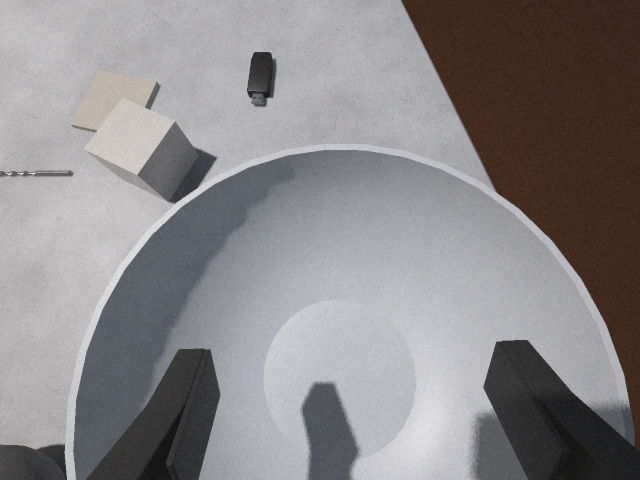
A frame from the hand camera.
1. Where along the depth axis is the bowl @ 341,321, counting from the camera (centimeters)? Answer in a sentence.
The distance between the lens and the bowl @ 341,321 is 19.9 centimeters.
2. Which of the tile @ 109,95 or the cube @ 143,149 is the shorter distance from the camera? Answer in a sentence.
Comparing the tile @ 109,95 and the cube @ 143,149, the smaller distance from the camera belongs to the cube.
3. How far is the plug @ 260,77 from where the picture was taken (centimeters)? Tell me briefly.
The plug @ 260,77 appears at a camera distance of 24.5 centimeters.
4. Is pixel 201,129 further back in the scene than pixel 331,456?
yep
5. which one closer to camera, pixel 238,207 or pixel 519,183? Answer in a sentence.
Comparing pixel 238,207 and pixel 519,183, the smaller distance from the camera belongs to pixel 238,207.
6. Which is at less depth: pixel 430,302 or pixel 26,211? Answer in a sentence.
In the comparison between pixel 430,302 and pixel 26,211, the closer to the camera is pixel 430,302.
